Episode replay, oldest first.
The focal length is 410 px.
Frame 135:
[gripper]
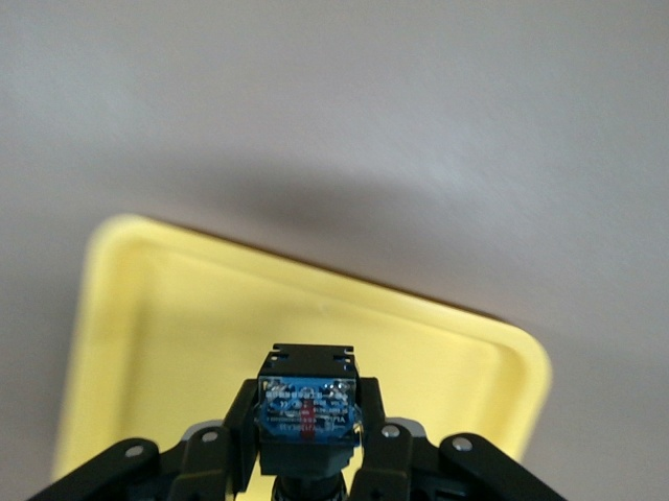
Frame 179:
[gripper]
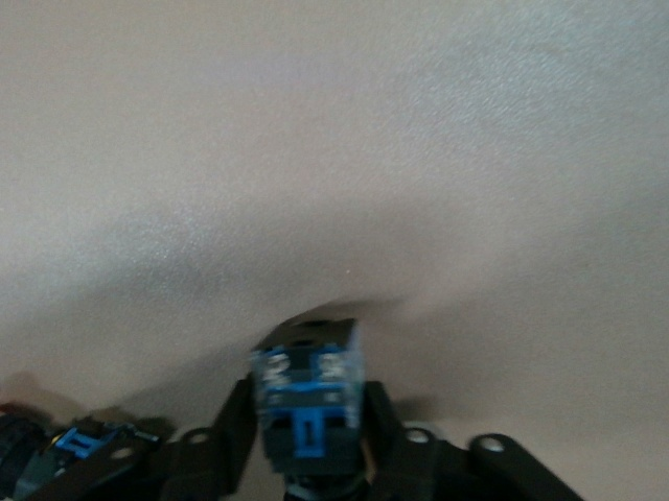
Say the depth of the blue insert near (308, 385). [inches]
About 4.8 inches

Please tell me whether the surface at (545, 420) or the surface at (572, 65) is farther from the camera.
The surface at (545, 420)

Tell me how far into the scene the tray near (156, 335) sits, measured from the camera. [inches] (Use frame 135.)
About 12.7 inches

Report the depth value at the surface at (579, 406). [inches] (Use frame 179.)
About 5.7 inches

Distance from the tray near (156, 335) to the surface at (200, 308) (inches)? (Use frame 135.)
About 1.8 inches

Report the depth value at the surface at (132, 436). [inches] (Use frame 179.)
About 6.5 inches

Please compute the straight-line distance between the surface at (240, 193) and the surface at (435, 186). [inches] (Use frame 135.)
About 5.4 inches

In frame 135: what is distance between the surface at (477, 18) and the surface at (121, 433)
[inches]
About 16.5 inches

